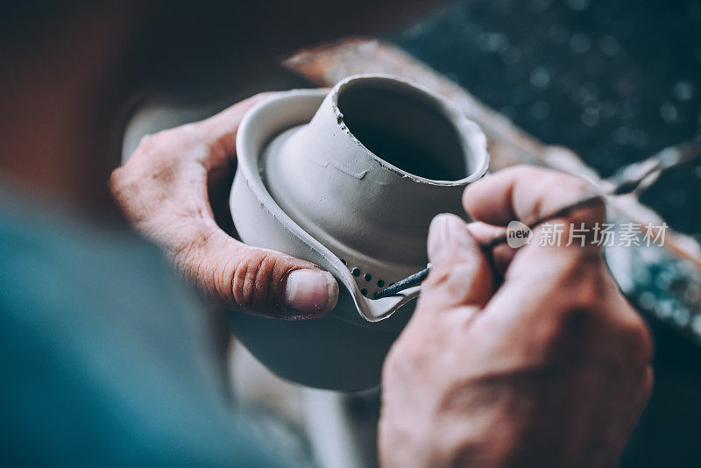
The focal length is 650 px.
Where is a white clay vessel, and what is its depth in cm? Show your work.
Pixel: (348, 212)
Edge pixels: (303, 383), (382, 78)
Size in the image = √((382 - 303)² + (383 - 78)²) = 315 px
True size ≈ 11.6 cm
Distance from the camera = focal length · true size / size in the image = 650 · 11.6 / 315 = 23.9 cm
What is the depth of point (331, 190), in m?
0.23
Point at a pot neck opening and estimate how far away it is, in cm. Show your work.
Pixel: (403, 128)
Edge pixels: (342, 86), (470, 172)
Size in the image = √((470 - 342)² + (172 - 86)²) = 154 px
True size ≈ 6.0 cm
Distance from the camera = focal length · true size / size in the image = 650 · 6.0 / 154 = 25.3 cm
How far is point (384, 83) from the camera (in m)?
0.24
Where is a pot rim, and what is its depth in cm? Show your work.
Pixel: (296, 230)
Edge pixels: (247, 112), (375, 321)
Size in the image = √((375 - 247)² + (321 - 112)²) = 245 px
True size ≈ 8.5 cm
Distance from the camera = focal length · true size / size in the image = 650 · 8.5 / 245 = 22.6 cm
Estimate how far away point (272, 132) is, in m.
0.27
